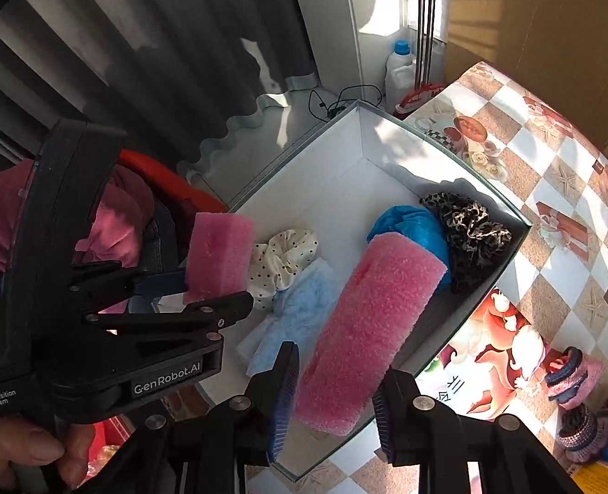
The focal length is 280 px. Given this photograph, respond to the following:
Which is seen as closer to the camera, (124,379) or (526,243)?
(124,379)

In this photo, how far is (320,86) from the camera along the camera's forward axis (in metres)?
1.149

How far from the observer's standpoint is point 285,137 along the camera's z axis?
110.1cm

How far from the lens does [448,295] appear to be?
261 mm

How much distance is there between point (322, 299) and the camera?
26.6cm

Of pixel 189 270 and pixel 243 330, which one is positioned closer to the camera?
pixel 189 270

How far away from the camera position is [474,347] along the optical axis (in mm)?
187

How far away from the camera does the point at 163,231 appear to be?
1.942 feet

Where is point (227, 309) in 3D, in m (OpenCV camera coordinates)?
(-0.045, 0.036, 0.160)

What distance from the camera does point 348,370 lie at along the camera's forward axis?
85mm

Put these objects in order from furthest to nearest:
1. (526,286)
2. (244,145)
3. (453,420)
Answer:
1. (244,145)
2. (526,286)
3. (453,420)

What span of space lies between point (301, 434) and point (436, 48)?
3.799ft

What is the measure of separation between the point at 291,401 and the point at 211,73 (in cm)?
108.1

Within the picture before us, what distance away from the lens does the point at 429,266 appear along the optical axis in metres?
0.087

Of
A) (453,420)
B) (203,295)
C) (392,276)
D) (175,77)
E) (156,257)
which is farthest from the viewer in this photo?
(175,77)

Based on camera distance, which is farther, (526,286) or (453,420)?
(526,286)

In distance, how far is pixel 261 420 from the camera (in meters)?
0.069

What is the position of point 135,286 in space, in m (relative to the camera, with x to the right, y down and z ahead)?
(-0.110, 0.023, 0.162)

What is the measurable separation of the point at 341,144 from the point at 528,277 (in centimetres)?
25.8

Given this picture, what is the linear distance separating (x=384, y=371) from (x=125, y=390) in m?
0.093

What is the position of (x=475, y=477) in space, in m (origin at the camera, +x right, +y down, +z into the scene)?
(0.179, 0.243, 0.186)

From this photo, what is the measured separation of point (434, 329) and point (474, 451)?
0.719 ft
